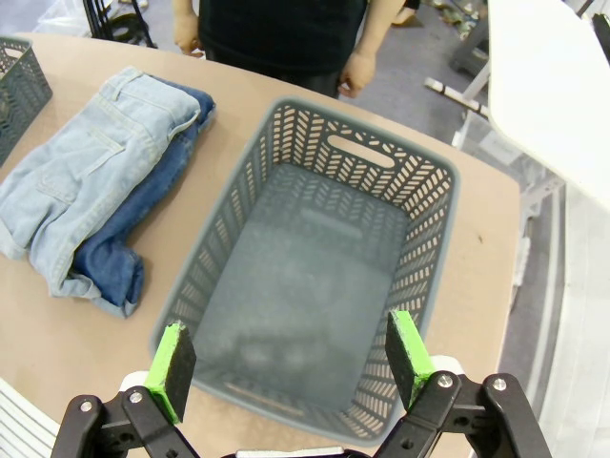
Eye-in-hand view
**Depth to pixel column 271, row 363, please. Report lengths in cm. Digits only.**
38.3

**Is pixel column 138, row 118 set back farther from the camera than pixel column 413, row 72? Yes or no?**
No.

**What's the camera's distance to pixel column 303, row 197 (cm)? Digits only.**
45.4

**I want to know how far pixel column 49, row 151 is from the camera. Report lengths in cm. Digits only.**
38.4

